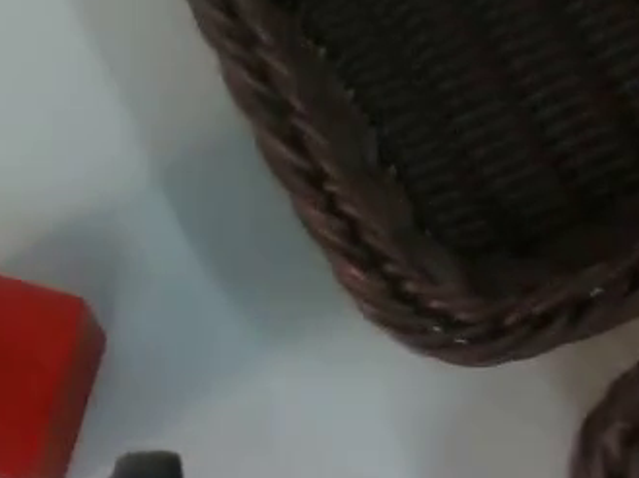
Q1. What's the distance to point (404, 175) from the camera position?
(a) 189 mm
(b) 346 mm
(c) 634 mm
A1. b

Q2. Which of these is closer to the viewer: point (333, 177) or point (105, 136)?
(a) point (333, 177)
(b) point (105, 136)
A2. a

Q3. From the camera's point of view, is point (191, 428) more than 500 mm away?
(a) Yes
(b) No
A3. b

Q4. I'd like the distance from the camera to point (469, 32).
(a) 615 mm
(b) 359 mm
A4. b

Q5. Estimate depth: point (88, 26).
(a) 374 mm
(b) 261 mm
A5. a

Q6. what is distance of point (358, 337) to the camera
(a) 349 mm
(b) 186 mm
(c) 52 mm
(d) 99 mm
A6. a

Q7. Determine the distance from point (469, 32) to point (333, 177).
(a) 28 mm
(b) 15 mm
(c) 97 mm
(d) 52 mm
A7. c

